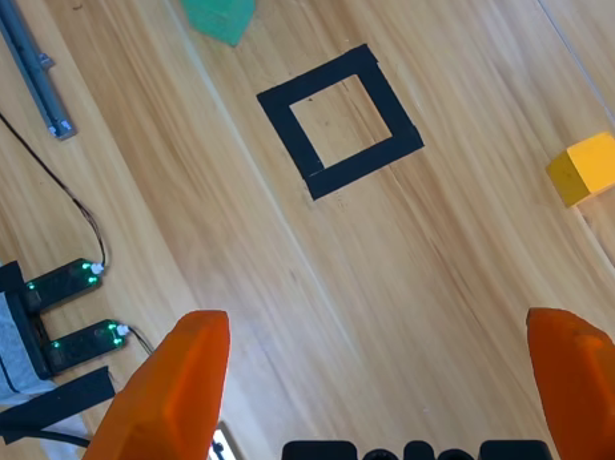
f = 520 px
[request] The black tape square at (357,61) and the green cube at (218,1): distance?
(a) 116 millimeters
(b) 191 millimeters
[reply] (a) 116 millimeters
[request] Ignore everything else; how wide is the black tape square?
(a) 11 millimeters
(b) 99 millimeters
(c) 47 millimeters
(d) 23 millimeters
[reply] (b) 99 millimeters
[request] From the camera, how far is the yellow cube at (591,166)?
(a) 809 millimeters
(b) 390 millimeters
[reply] (b) 390 millimeters
